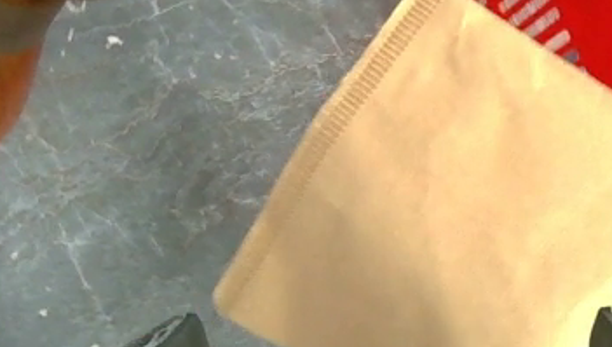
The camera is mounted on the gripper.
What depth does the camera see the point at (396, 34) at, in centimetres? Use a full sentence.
The distance between the lens and the point at (396, 34) is 21.0 centimetres.
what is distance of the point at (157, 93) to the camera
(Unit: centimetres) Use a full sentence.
Measured from the camera, the point at (157, 93) is 42.2 centimetres away.
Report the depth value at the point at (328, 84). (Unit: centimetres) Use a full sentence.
The point at (328, 84) appears at a camera distance of 51.3 centimetres.
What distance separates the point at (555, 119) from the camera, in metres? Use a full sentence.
The z-distance from the camera to the point at (555, 119) is 0.196 metres.
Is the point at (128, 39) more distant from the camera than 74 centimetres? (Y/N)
N
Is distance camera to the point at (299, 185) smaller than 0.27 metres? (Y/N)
Y
